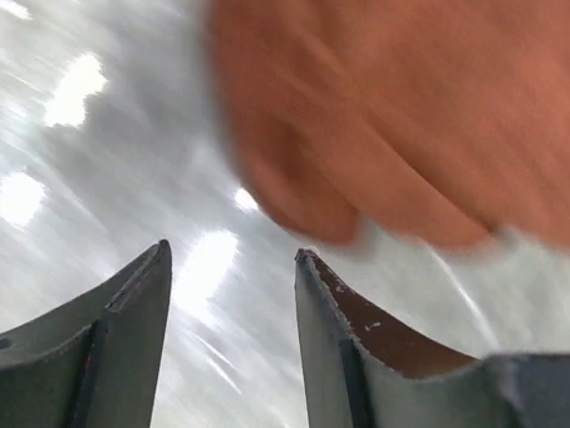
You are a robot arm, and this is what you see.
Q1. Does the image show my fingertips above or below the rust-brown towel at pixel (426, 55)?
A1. The fingertips appear below the rust-brown towel at pixel (426, 55) in the image.

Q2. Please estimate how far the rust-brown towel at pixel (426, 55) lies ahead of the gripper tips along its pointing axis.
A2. It's 126 millimetres.

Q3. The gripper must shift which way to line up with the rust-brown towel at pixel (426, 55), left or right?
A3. Pretty sure it's right.

